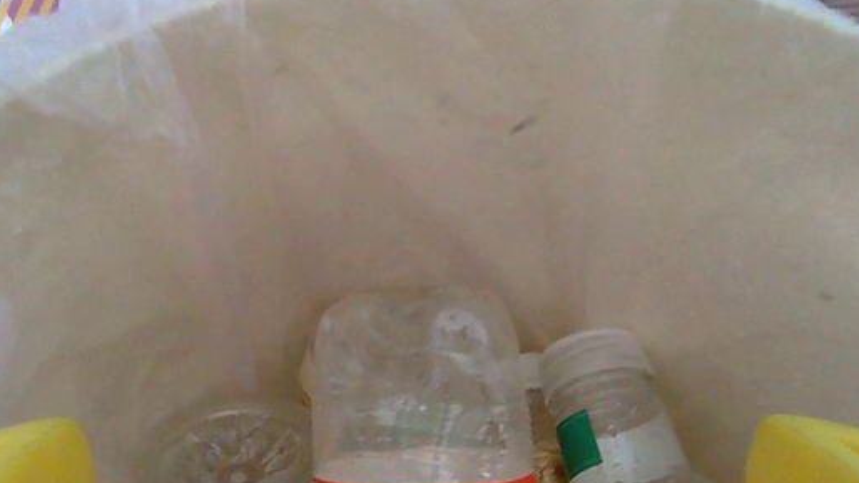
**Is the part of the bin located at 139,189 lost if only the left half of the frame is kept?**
no

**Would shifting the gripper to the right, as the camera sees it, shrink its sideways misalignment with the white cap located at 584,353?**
yes

